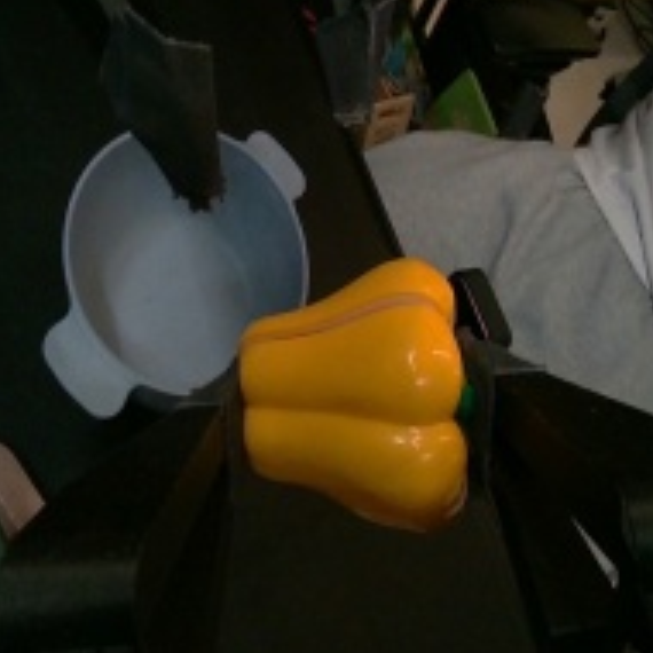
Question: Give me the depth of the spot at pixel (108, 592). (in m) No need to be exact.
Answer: 0.07 m

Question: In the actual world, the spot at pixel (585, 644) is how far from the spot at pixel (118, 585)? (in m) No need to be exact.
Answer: 0.08 m

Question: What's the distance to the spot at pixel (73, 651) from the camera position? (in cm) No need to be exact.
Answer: 7 cm

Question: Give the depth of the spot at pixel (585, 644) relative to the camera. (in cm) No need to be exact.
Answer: 10 cm

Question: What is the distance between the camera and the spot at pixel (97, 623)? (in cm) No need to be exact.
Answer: 7 cm

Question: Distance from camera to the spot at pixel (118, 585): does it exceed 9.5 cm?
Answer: No

